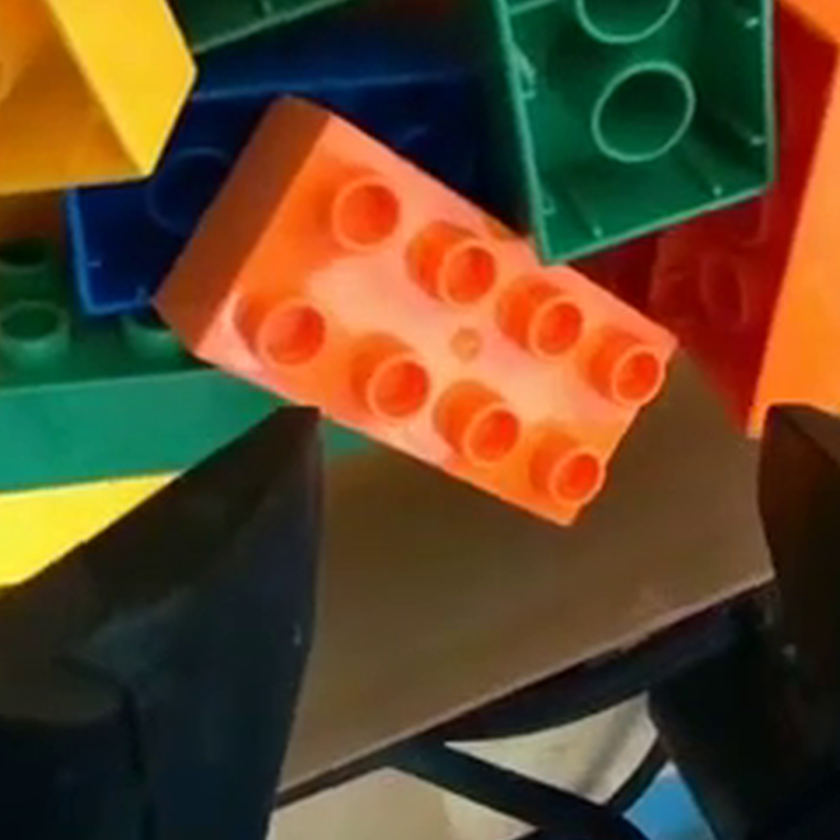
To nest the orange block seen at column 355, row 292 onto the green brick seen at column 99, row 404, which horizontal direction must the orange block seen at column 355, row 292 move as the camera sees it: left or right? left
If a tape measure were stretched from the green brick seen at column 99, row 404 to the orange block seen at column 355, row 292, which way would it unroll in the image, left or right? right
